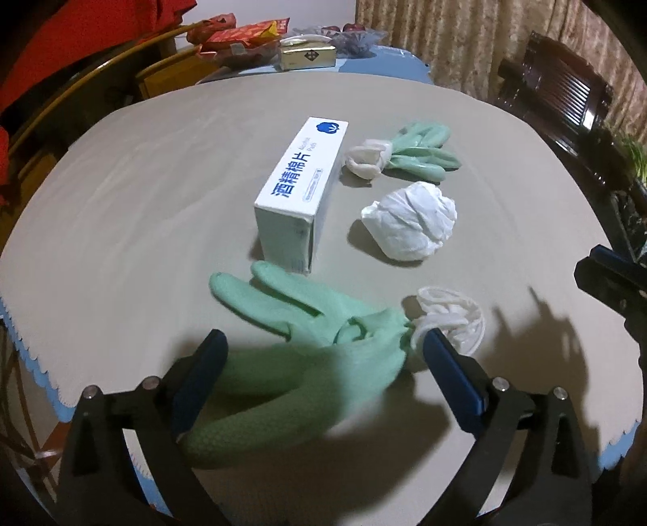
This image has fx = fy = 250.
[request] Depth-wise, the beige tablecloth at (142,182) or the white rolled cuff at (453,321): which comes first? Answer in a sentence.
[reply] In the comparison between the beige tablecloth at (142,182) and the white rolled cuff at (453,321), the closer to the camera is the white rolled cuff.
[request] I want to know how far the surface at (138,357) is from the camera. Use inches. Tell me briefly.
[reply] The depth of the surface at (138,357) is 4.8 inches.
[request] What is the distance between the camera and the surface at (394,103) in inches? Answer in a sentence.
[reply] Relative to the camera, the surface at (394,103) sits at a depth of 11.9 inches.
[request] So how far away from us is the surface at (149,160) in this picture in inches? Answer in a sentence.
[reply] The distance from the camera to the surface at (149,160) is 9.6 inches.
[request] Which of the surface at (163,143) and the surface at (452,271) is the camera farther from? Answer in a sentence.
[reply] Between the surface at (452,271) and the surface at (163,143), the one that lies farther from the camera is the surface at (163,143).
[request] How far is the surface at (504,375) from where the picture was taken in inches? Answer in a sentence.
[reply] The camera sees the surface at (504,375) at a depth of 4.6 inches.
